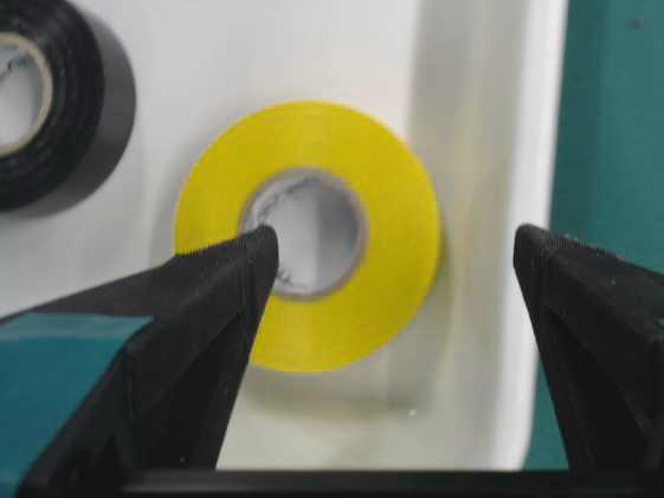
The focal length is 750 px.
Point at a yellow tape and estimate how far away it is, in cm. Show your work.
Location: (355, 291)
Endpoints: (237, 122), (390, 340)
Size in the image = √((390 - 237)² + (340 - 122)²) = 266 px
Real size ≈ 7.5 cm
Depth = focal length · real size / size in the image = 750 · 7.5 / 266 = 21.1 cm
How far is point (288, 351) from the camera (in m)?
0.20
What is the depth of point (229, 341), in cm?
14.3
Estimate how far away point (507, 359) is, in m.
0.17
